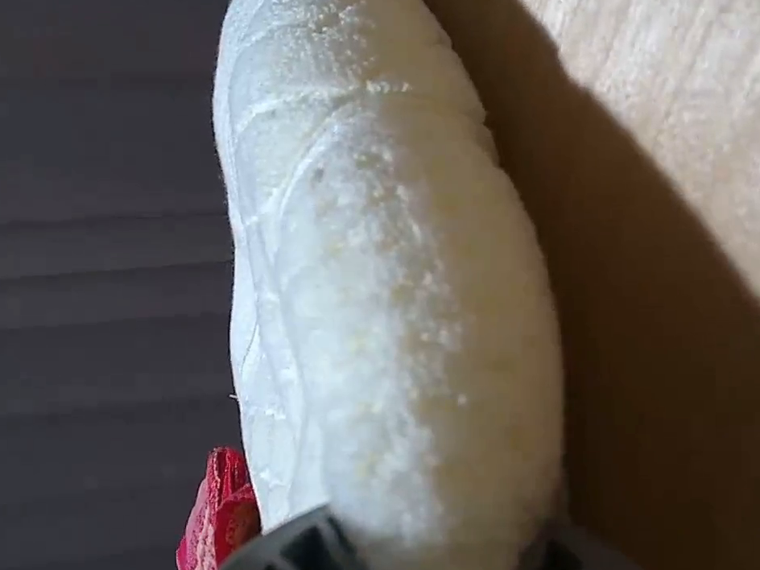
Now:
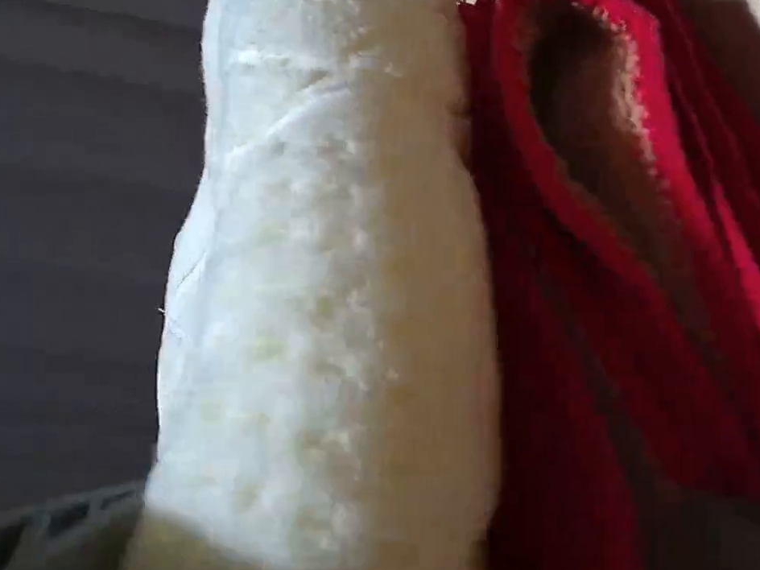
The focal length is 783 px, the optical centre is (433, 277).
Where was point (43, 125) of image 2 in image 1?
[26, 374]
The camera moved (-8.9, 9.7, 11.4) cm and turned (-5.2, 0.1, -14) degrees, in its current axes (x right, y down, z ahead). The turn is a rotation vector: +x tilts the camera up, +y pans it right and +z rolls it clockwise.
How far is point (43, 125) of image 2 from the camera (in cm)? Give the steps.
In image 1: (26, 374)
Lens distortion: too large to triangulate
Depth ~ 101.8 cm
